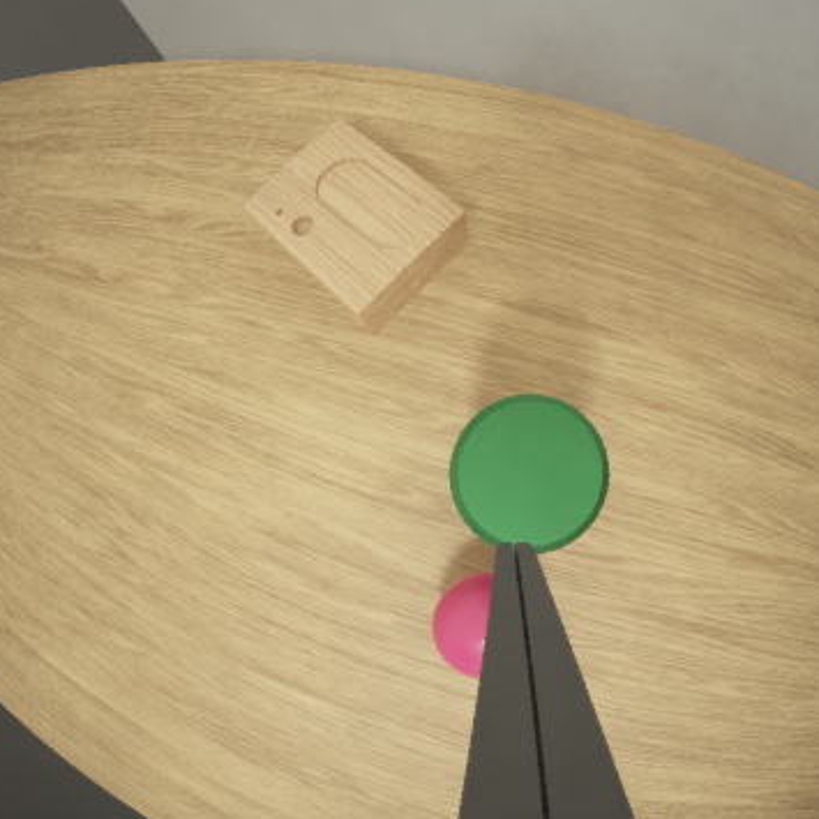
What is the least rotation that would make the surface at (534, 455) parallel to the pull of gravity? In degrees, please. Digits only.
90

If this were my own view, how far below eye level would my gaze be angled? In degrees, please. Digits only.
78

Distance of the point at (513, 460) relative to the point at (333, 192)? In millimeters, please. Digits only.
225

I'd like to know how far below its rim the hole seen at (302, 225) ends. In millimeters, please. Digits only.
8

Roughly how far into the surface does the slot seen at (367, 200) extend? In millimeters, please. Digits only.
5

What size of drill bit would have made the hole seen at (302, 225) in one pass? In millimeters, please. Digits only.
15

